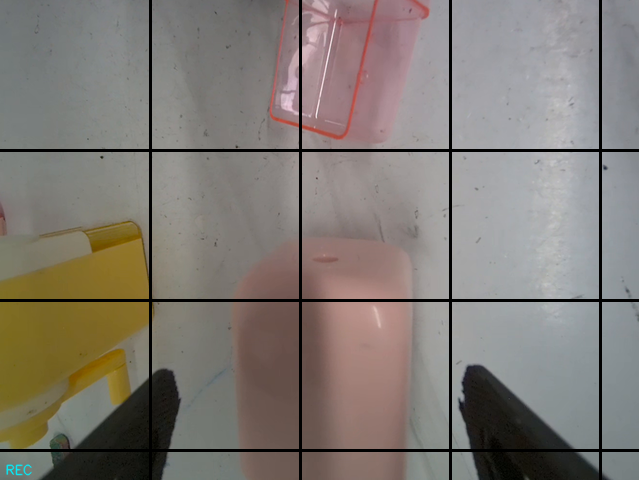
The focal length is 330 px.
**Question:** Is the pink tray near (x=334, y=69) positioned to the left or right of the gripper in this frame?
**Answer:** In this image, the pink tray near (x=334, y=69) sits on the gripper's right.

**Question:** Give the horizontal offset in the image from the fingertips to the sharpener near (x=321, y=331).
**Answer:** To be in line with the sharpener near (x=321, y=331), the fingertips should slide 0.5 centimeters to the right.

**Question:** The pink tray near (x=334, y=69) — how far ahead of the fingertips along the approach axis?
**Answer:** Only counting the approach direction, the pink tray near (x=334, y=69) is forward of the fingertip plane by 10.0 centimeters.

